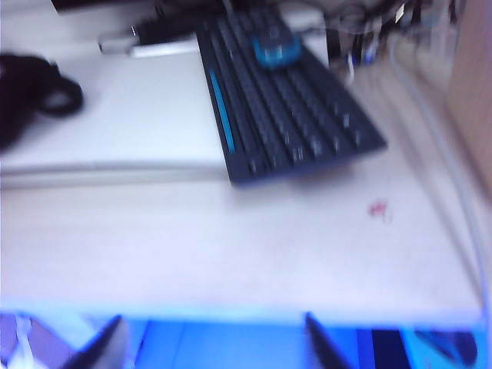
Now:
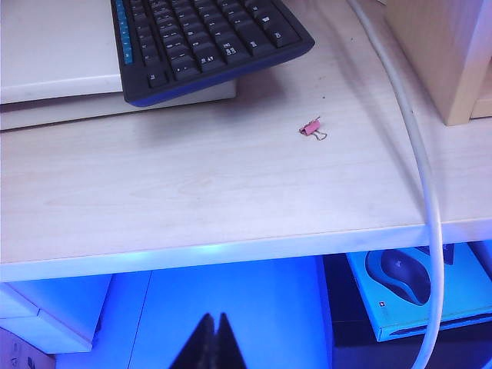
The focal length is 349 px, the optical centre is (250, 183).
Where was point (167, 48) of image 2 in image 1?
[262, 137]
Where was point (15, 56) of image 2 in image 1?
[127, 123]
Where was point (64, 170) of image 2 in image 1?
[165, 225]
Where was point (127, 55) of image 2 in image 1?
[229, 140]
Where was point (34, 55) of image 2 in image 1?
[143, 124]
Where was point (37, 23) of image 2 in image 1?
[140, 92]
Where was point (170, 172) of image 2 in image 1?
[254, 237]
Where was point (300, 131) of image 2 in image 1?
[368, 210]
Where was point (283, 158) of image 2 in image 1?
[353, 235]
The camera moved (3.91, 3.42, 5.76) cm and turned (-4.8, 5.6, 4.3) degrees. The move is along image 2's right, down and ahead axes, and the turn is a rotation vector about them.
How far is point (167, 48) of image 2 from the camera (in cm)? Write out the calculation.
In image 1: (262, 137)
Lens distortion: small
Corrected for the turn = (262, 137) rotated by (4.8, -5.6, -4.3) degrees = (223, 107)
Shift in y = 107 - 48 = 59 px
Pixels from centre = 107 - 183 = -76 px
Depth = (focal length × move down - pixels from centre × move ahead) / shift = (349 × 3.42 - (-76) × 5.76) / 59 = (1193.58 - (-437.76)) / 59 = 1631.34 / 59 = 27.6 cm
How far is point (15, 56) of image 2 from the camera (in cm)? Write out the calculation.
In image 1: (127, 123)
Lens distortion: small
Corrected for the turn = (127, 123) rotated by (4.8, -5.6, -4.3) degrees = (79, 101)
Shift in x = 79 - 15 = 64 px
Pixels from centre = 79 - 250 = -171 px
Depth = (focal length × move right - pixels from centre × move ahead) / shift = (349 × 3.91 - (-171) × 5.76) / 64 = (1364.59 - (-984.96)) / 64 = 2349.55 / 64 = 36.7 cm
